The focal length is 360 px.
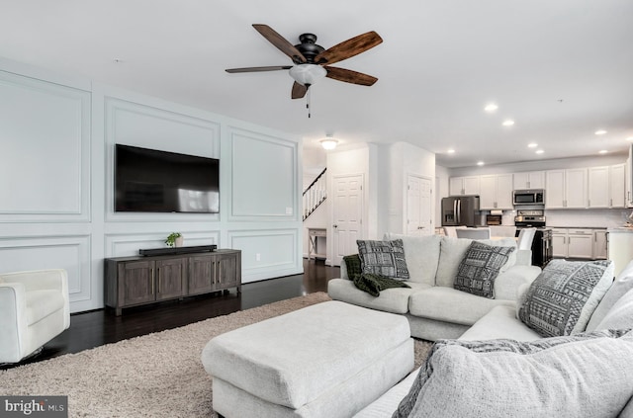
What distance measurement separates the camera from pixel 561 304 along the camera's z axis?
174cm

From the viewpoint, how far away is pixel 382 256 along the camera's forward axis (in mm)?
3562

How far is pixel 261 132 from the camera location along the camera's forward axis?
589 cm

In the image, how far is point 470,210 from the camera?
31.8 feet

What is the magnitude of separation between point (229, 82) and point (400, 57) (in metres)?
1.85

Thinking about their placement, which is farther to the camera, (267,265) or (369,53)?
(267,265)

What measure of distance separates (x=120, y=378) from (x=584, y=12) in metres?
4.04

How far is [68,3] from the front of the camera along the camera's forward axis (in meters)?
2.53

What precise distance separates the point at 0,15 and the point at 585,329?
4211 millimetres

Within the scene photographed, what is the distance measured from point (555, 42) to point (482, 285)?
2147mm

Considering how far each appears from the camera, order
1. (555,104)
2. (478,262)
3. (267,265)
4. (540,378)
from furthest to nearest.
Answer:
(267,265), (555,104), (478,262), (540,378)

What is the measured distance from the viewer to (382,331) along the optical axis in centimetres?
199

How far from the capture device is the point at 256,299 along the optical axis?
14.8 ft

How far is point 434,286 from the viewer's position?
345 centimetres

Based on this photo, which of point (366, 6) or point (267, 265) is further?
point (267, 265)

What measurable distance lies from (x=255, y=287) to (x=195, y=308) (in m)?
1.31

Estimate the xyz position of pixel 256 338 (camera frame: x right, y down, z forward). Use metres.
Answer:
(-0.30, 0.66, 1.83)

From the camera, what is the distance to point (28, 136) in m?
3.55

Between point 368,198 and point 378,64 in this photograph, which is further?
point 368,198

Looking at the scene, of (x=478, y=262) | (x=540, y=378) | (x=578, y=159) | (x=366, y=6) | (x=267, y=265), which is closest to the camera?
(x=540, y=378)

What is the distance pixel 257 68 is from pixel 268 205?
130 inches

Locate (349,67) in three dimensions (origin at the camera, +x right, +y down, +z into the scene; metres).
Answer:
(0.33, -1.41, 3.58)

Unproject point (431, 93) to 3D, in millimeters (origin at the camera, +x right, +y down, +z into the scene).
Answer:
(1383, -1389, 4320)
